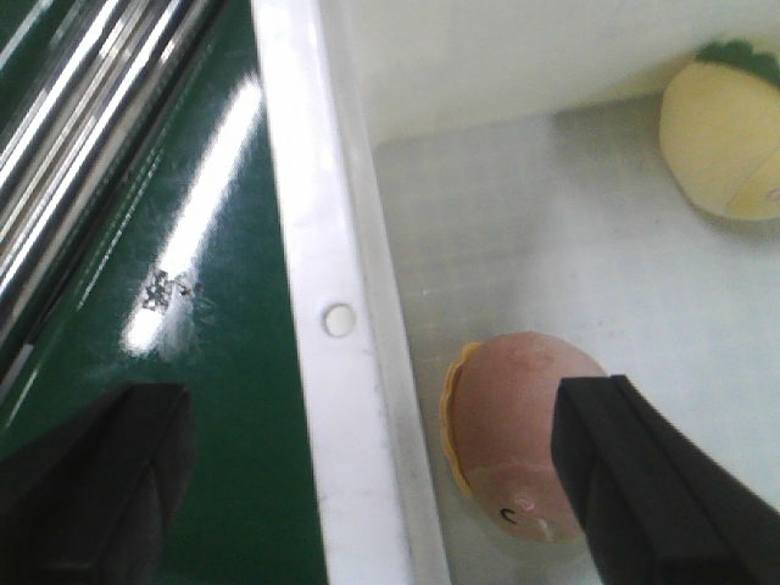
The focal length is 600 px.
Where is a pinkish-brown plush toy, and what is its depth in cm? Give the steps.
Pixel: (512, 427)
Edges: (502, 528), (530, 331)
Apparent size = sqrt((530 - 502)^2 + (528 - 331)^2) = 199 px
Real size ≈ 8.1 cm
Depth = focal length * real size / apparent size = 600 * 8.1 / 199 = 24.4 cm
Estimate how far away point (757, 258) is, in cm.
32.9
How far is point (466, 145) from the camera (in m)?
0.355
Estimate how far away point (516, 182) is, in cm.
34.5
